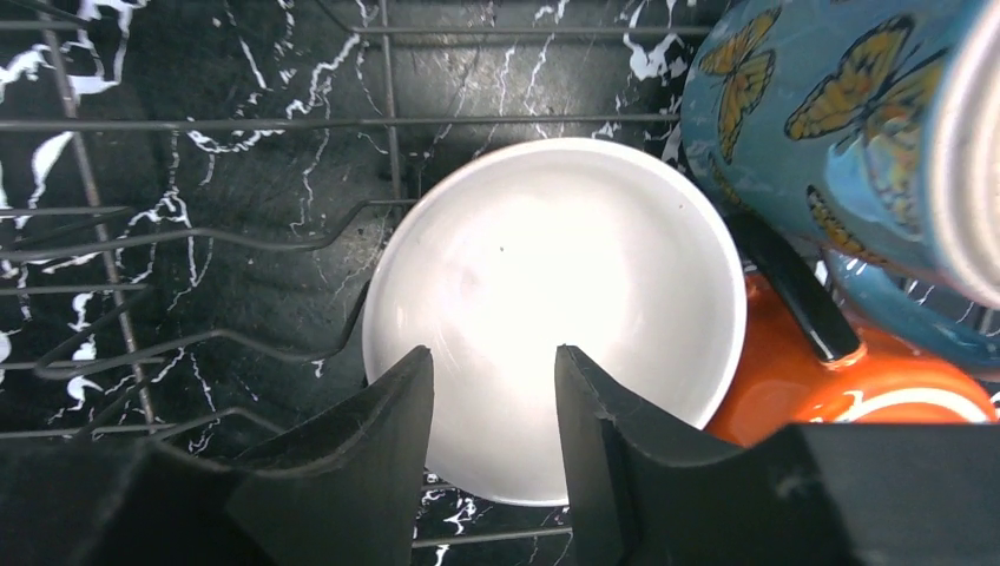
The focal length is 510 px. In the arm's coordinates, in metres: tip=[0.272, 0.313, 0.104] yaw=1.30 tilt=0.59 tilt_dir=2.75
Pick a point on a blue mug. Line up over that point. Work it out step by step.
Blue mug: at (842, 105)
Where the gripper would land: (469, 316)
Error right in the picture: about 0.082 m
Error up in the picture: about 0.066 m
Picture right, in the arm's axes = (cos(yaw), sin(yaw)) = (cos(1.30), sin(1.30)) = (0.267, 0.964)
Picture up, in the arm's axes = (-sin(yaw), cos(yaw)) = (-0.964, 0.267)
Move = error right * picture right + error up * picture up = 0.082 * (0.267, 0.964) + 0.066 * (-0.964, 0.267) = (-0.042, 0.097) m
Target = tip + move = (0.272, 0.313) + (-0.042, 0.097) = (0.230, 0.410) m
Length of the move = sqrt((-0.042)^2 + 0.097^2) = 0.106 m
Already lined up (within 0.02 m)? 0.106 >= 0.02, so no
